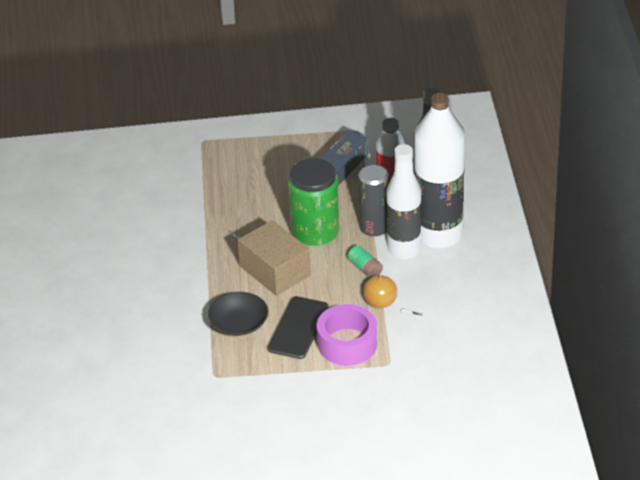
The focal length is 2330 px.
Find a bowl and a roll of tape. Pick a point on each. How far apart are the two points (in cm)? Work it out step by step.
Bowl: pixel (238, 313), depth ≈ 409.9 cm
Roll of tape: pixel (347, 347), depth ≈ 397.1 cm
Offset across the image ≈ 19.8 cm
Depth offset = 409.9 - 397.1 = 12.8 cm
Distance = sqrt(offset across the image^2 + depth offset^2) = sqrt(19.8^2 + 12.8^2) = 23.6 cm
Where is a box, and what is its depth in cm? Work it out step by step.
Location: (274, 257)
Opposite edges: (247, 235), (302, 280)
Apparent span = sqrt((302 - 247)^2 + (280 - 235)^2) = 71 px
Actual span ≈ 12.8 cm
Depth = focal length * actual span / apparent span = 2330 * 12.8 / 71 = 420.1 cm
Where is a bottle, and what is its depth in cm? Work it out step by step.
Location: (440, 174)
Opposite edges: (415, 170), (463, 170)
Apparent span = 463 - 415 = 48 px
Actual span ≈ 8.5 cm
Depth = focal length * actual span / apparent span = 2330 * 8.5 / 48 = 412.6 cm
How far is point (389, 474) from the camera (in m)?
3.814
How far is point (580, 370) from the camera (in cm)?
468.9
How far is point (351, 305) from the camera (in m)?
4.042
